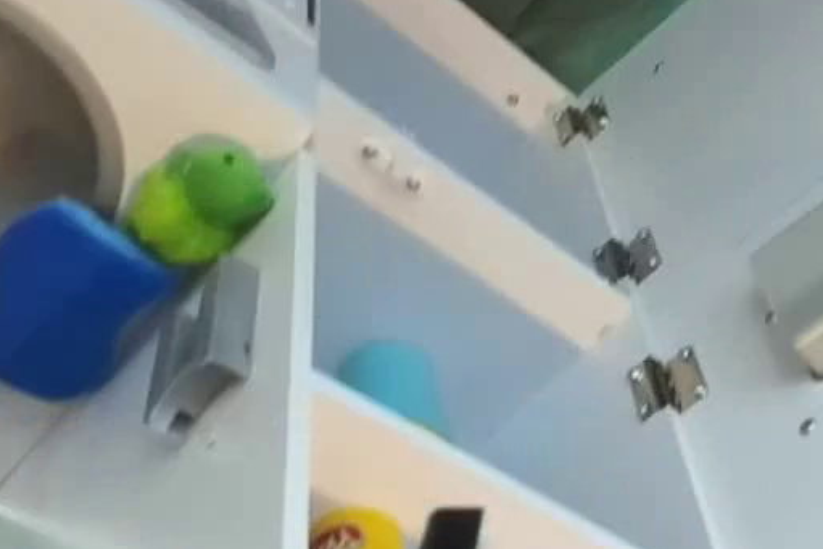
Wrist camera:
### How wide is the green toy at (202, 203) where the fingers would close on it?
6 cm

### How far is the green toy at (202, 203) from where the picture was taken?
51 cm

